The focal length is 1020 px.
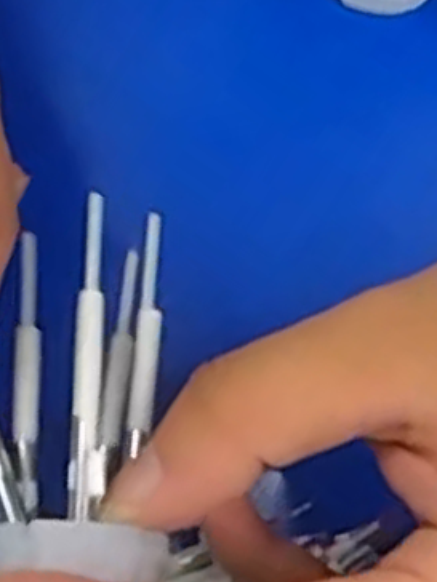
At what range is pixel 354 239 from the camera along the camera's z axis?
1.083 feet

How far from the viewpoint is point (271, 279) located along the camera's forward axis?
333 millimetres

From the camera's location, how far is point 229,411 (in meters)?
0.187

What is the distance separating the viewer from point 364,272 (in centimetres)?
32.9

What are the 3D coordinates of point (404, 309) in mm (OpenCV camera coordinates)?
(35, 3, 198)

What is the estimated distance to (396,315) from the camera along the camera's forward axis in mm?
196

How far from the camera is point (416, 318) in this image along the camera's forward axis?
19.6cm

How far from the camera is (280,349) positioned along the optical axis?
0.626 ft

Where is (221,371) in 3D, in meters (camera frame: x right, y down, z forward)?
(0.000, 0.014, 0.191)

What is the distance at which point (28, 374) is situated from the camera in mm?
217

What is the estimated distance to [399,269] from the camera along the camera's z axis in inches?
12.83

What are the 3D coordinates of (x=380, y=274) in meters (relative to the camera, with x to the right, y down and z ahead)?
(0.051, -0.006, 0.327)
